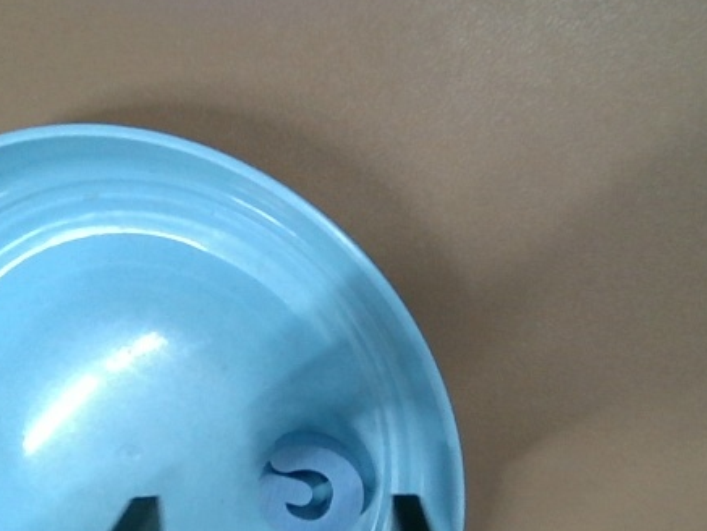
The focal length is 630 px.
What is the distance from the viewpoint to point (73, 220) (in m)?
0.18

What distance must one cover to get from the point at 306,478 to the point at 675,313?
11.3 cm

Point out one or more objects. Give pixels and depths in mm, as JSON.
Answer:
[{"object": "blue letter", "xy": [314, 488], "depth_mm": 178}]

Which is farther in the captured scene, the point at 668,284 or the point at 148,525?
the point at 668,284

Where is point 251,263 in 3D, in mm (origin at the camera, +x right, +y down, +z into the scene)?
(-29, -1, 175)

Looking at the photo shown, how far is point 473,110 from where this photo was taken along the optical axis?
17.4 centimetres

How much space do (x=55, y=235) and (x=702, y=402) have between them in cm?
19.2

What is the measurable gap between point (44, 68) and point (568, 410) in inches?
7.27

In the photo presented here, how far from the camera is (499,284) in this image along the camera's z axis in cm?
18.0

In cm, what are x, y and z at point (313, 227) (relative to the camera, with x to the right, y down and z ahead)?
(-1.1, -1.0, 16.4)

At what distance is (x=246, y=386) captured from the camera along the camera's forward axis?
0.18 meters

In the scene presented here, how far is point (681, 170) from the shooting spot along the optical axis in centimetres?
17.2

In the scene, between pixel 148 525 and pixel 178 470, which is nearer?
pixel 148 525

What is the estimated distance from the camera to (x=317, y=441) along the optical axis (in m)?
0.18

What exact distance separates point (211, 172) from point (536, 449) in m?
0.12

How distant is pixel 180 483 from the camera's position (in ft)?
0.62

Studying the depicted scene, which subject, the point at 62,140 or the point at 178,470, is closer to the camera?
the point at 62,140

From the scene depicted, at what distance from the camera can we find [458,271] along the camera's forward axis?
0.593 feet
